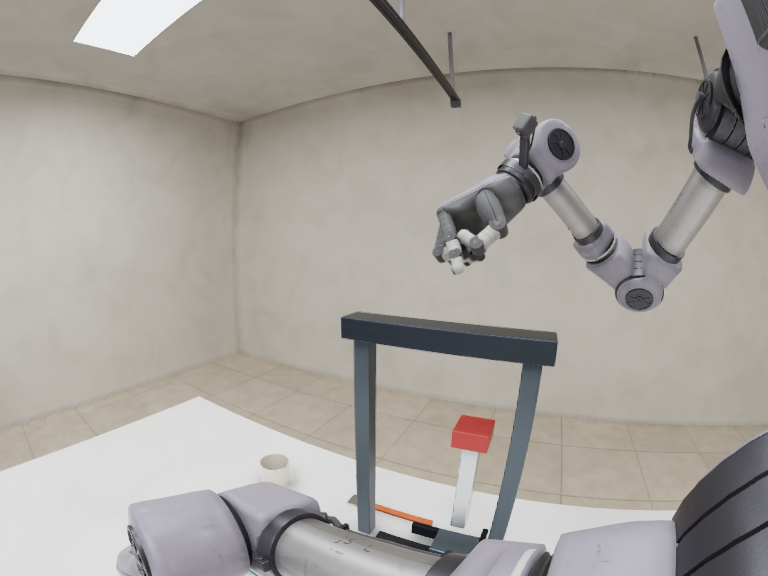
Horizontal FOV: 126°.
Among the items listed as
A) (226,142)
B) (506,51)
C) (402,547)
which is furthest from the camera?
(226,142)

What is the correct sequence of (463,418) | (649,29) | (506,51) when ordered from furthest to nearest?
(506,51) → (649,29) → (463,418)

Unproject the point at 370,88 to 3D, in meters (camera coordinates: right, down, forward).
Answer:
(-0.132, -1.946, 3.031)

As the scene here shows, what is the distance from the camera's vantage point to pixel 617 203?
2.246m

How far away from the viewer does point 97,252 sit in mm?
2451

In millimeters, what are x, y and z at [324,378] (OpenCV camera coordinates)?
(-626, 952, 3560)

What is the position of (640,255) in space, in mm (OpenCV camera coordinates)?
(449, -57, 496)

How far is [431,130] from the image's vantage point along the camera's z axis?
9.305 feet

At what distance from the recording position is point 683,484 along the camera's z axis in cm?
142.0

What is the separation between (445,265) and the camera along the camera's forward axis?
9.640 feet

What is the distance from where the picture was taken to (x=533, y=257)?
2.605m

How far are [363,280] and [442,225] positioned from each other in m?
2.905

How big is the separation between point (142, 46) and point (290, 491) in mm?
3001

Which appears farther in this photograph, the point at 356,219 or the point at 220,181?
the point at 220,181

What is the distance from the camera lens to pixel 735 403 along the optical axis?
6.022 ft

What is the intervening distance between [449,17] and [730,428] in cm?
400.8

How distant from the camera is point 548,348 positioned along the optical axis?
40.7 cm

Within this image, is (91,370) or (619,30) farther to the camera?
(91,370)

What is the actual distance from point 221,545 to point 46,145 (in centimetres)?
350.5

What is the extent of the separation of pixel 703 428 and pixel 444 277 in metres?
2.794

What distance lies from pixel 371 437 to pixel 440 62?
2890mm

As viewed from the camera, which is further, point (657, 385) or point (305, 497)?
point (657, 385)

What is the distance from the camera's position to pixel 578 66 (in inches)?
84.61
